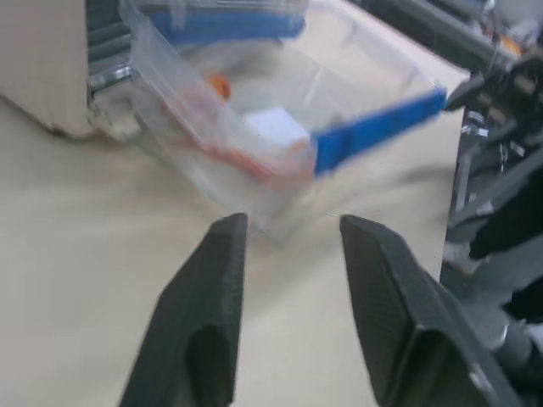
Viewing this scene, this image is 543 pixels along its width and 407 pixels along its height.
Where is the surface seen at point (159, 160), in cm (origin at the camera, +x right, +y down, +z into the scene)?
(-7.9, -3.1, 23.4)

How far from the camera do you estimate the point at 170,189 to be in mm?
226

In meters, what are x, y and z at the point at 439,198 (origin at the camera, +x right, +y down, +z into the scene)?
(0.173, -0.006, 0.342)

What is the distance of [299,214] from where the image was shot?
9.98 inches

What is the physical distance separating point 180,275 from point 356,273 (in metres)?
0.042

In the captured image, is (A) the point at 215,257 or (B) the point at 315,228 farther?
(B) the point at 315,228

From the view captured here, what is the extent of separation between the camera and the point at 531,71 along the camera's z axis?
31.5 cm

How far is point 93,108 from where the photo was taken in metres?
0.207

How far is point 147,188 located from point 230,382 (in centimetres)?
17.9

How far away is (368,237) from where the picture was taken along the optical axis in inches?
3.01

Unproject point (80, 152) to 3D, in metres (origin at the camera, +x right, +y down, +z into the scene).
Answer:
(-0.127, -0.035, 0.220)

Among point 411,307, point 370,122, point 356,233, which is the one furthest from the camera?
point 370,122

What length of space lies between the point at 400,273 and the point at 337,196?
8.78 inches

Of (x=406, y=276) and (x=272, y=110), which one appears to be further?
(x=272, y=110)

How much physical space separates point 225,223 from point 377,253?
0.038 m

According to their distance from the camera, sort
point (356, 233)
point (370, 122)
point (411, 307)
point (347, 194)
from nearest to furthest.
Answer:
point (411, 307) → point (356, 233) → point (370, 122) → point (347, 194)

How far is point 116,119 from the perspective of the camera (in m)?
0.210

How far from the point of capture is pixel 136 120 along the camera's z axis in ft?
0.713

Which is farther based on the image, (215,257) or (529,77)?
(529,77)

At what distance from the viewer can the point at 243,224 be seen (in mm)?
87

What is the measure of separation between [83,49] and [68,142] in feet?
0.235

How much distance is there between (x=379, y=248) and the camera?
71 millimetres

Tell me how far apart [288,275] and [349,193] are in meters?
0.109
